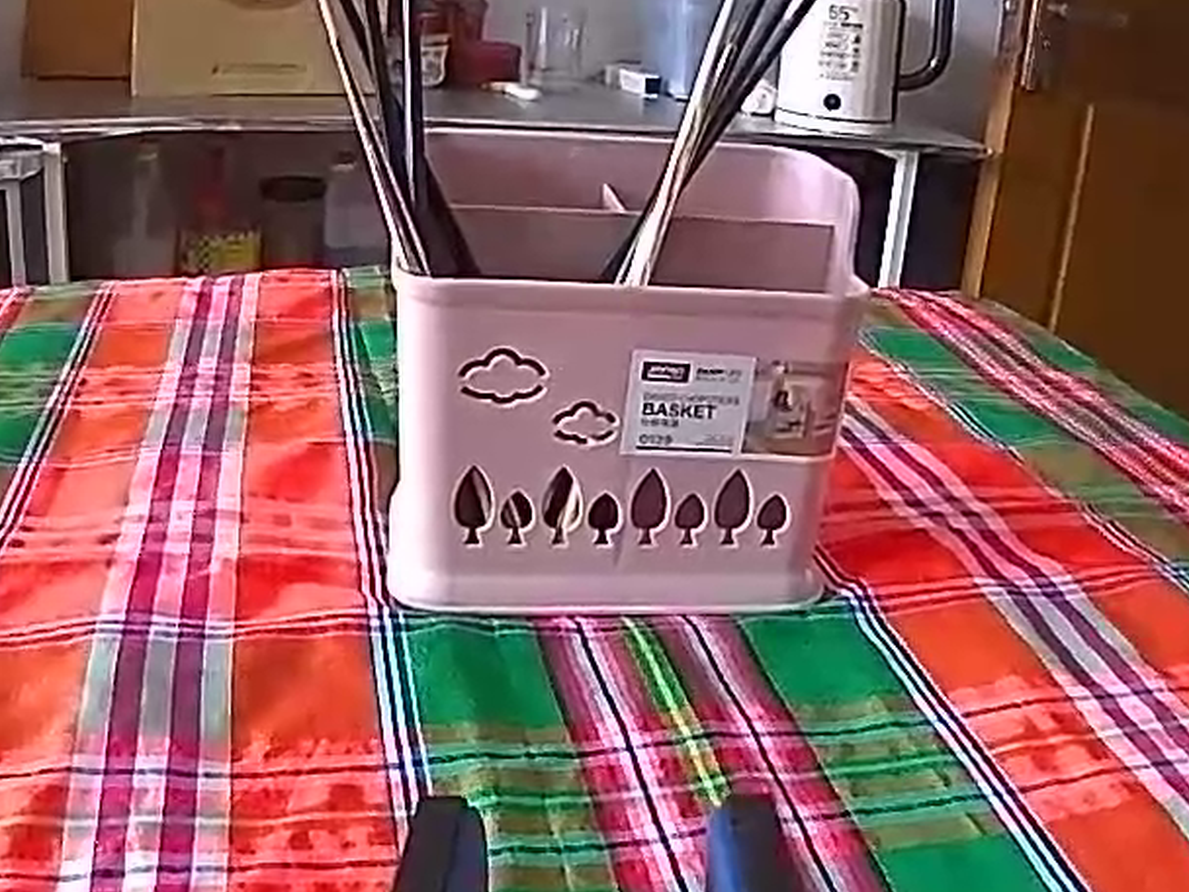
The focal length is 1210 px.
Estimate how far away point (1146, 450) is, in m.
0.57
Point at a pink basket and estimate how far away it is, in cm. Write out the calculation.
Pixel: (603, 452)
Edges: (400, 371), (846, 379)
Apparent span = √((846 − 400)² + (379 − 371)²) = 446 px
Physical span ≈ 13.9 cm
Distance from the camera = focal length × physical span / apparent span = 1210 × 13.9 / 446 = 37.7 cm
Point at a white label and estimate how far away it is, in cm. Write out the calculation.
Pixel: (691, 400)
Edges: (628, 402), (751, 407)
Apparent span = √((751 − 628)² + (407 − 402)²) = 123 px
Physical span ≈ 3.9 cm
Distance from the camera = focal length × physical span / apparent span = 1210 × 3.9 / 123 = 38.4 cm
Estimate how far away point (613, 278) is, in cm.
37.7
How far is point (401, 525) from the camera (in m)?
0.39
